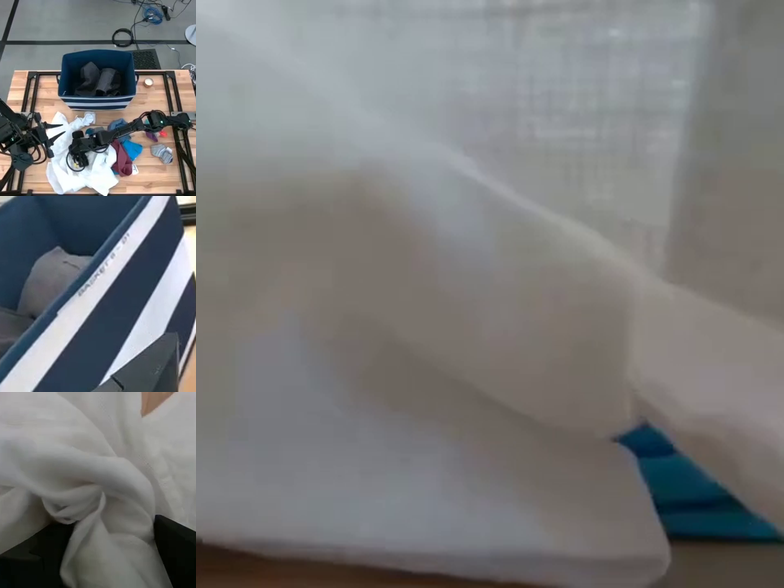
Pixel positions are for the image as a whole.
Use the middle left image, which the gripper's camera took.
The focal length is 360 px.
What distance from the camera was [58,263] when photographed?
565 mm

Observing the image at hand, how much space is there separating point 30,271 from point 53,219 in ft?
0.308

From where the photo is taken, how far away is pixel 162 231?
42.1 cm

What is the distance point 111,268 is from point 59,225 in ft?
0.950

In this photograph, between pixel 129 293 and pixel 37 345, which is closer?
pixel 37 345

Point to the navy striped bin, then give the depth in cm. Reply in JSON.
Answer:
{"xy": [129, 295], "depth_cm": 37.4}

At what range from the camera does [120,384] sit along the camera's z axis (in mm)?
72

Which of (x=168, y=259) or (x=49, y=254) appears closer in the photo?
(x=168, y=259)

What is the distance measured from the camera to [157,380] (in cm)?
7.4

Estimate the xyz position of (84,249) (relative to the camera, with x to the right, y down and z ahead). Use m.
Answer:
(-0.020, -0.074, 0.612)

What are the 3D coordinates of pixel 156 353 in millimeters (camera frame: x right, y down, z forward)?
(14, 15, 87)

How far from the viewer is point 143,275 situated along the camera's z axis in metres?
0.394

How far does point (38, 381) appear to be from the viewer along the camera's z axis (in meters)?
0.288

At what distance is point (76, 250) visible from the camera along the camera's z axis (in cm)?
62.4

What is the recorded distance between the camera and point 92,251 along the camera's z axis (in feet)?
1.983

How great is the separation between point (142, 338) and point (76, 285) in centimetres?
12.8

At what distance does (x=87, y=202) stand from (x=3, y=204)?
12.1cm
